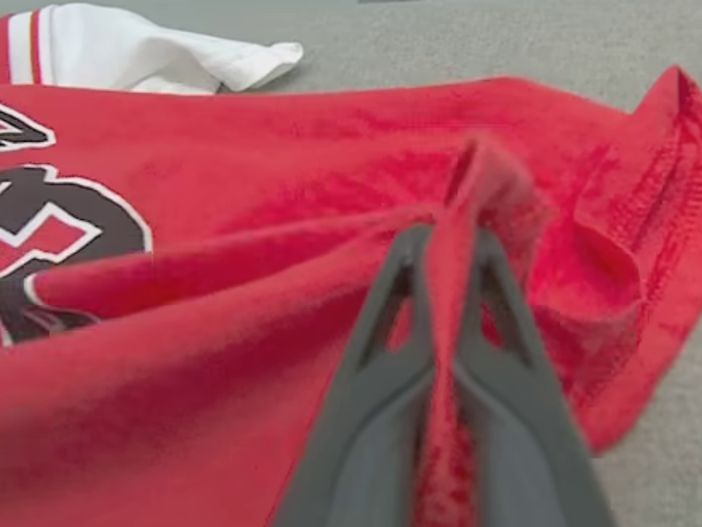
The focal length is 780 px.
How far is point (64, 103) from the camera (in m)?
0.27
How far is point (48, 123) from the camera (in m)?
0.26
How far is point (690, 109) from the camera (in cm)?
23.8
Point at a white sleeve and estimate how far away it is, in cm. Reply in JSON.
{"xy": [85, 45], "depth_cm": 31.2}
